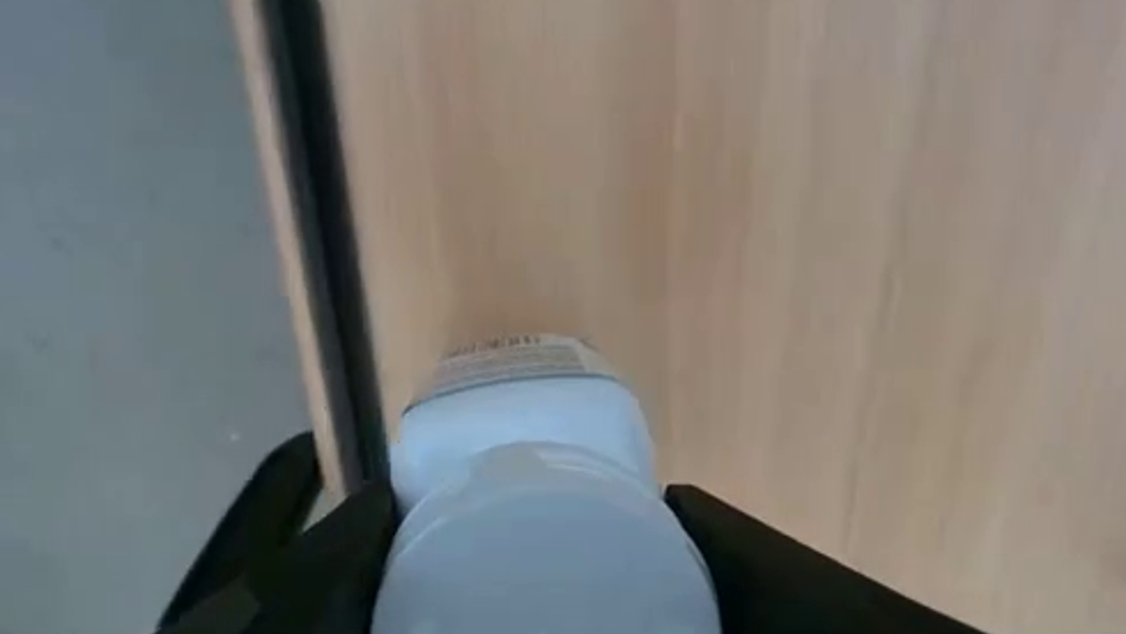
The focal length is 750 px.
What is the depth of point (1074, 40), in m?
0.127
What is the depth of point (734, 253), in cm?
14.8
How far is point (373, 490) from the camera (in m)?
0.099
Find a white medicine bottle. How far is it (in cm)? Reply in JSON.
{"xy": [543, 598], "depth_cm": 8.2}
